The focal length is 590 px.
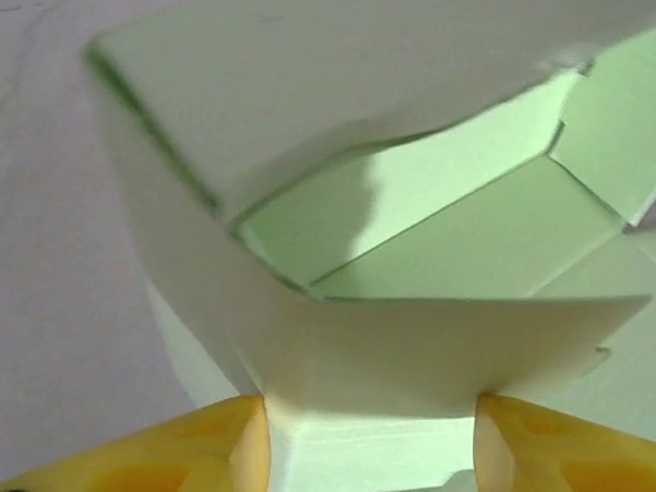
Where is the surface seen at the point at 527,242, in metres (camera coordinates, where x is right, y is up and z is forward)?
(0.068, 0.001, 0.197)

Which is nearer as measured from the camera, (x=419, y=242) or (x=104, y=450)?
(x=104, y=450)

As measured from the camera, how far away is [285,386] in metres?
0.087

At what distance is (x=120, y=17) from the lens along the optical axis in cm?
25.5

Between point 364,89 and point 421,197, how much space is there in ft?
0.380

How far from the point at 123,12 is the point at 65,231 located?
104 mm

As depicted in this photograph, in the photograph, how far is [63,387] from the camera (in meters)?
0.196

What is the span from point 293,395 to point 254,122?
0.132 ft

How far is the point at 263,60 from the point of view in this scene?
0.257 feet

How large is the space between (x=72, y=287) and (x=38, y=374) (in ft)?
0.098

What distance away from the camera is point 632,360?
0.187m

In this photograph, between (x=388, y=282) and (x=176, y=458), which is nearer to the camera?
(x=176, y=458)

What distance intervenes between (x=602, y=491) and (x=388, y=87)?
0.188 ft

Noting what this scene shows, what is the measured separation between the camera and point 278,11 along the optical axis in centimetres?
8.4

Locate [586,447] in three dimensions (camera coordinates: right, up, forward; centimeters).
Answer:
(3.2, -2.5, 7.2)

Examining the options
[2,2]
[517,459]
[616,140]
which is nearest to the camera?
[517,459]

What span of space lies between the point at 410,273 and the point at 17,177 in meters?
0.152

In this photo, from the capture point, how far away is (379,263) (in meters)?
0.195

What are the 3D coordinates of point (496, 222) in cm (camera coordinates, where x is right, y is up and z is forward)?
(5.8, 0.8, 19.9)

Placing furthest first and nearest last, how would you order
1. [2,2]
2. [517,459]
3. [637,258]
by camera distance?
[2,2] > [637,258] > [517,459]

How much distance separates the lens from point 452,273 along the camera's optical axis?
0.193m

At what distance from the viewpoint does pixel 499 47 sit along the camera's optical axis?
8.0 centimetres

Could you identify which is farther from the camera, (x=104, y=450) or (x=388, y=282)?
(x=388, y=282)
